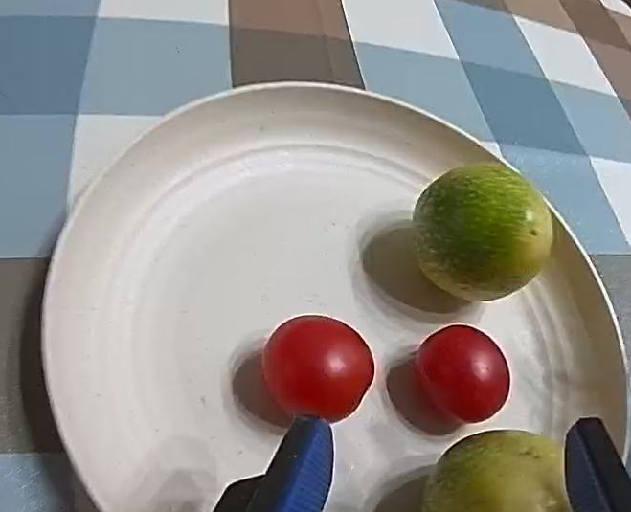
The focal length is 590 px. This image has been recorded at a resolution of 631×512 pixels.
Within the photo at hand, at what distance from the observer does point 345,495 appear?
0.551ft

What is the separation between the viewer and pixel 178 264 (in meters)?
0.19

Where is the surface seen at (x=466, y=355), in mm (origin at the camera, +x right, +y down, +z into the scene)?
(46, 31, 175)

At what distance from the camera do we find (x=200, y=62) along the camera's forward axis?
251 mm

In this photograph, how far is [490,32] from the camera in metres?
0.34

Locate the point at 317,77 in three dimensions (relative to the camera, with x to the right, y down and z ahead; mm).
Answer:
(-1, -83, 268)

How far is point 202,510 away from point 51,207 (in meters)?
0.11

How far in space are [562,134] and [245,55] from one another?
0.586 feet

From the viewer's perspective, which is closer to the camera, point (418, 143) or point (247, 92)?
point (247, 92)

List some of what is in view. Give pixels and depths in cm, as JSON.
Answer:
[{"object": "plate", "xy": [132, 291], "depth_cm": 17.8}]

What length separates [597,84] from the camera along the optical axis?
1.154ft

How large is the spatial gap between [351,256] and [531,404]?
0.09m

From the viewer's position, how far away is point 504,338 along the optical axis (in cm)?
21.4

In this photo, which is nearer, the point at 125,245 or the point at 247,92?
the point at 125,245

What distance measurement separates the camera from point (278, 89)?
214 millimetres

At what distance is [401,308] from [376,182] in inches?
2.09

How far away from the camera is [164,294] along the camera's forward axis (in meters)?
0.18

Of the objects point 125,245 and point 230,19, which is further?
point 230,19
